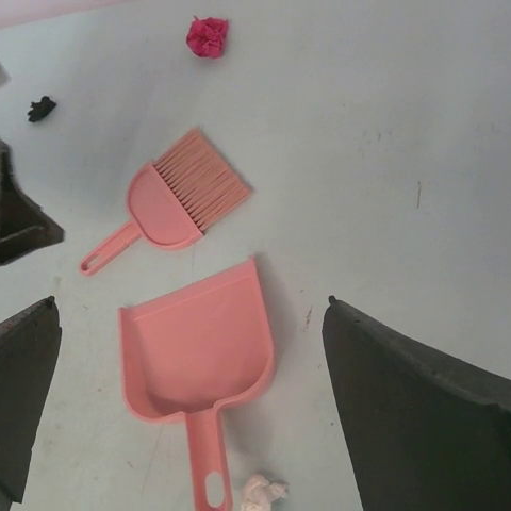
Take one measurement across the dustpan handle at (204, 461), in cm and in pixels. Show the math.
Physical span ≈ 2.6 cm
Opposite edges: (191, 463), (226, 459)
Span in the image = sqrt((226 - 191)^2 + (463 - 459)^2) = 35 px
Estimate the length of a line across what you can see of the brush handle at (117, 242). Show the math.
Physical span ≈ 7.8 cm
Opposite edges: (82, 271), (137, 227)
Span in the image = sqrt((137 - 82)^2 + (271 - 227)^2) = 70 px
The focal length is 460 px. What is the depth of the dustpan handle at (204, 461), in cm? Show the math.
Distance = focal length * physical span / span in the image = 460 * 2.6 / 35 = 34.2 cm
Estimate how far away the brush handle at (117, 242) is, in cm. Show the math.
Distance = focal length * physical span / span in the image = 460 * 7.8 / 70 = 51.3 cm
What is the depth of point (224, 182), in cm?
46.8
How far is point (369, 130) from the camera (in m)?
0.43
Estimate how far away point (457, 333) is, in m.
0.33
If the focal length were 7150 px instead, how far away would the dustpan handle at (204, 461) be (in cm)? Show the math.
Distance = focal length * physical span / span in the image = 7150 * 2.6 / 35 = 531.1 cm
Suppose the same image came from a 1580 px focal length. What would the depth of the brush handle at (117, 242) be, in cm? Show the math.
Distance = focal length * physical span / span in the image = 1580 * 7.8 / 70 = 176.1 cm
